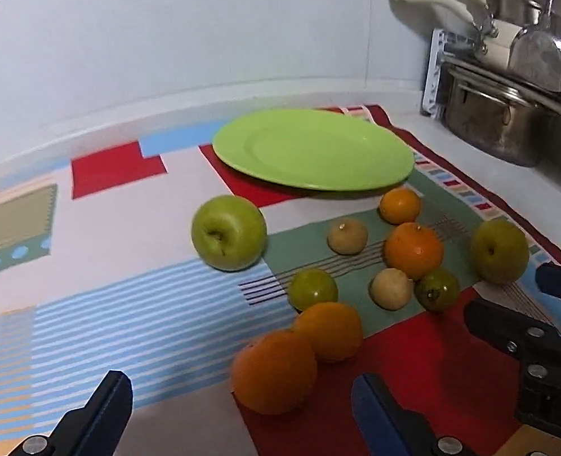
In the actual world, the surface at [293, 231] is how far from the surface at [79, 56] (cm)? A rough figure will do. Digits only.
32
How far is it from the surface at [141, 388] over to the surface at [64, 319] (cm)? A rough figure will do. Digits only.
8
Which is at a greater distance from the camera, the surface at [207, 312] or the surface at [293, 231]?
surface at [293, 231]
the camera and the surface at [141, 309] less than 30 centimeters apart? Answer yes or no.
Yes
What's the depth to the surface at [141, 388] (cm)? A rough figure will do. Digits only.
16
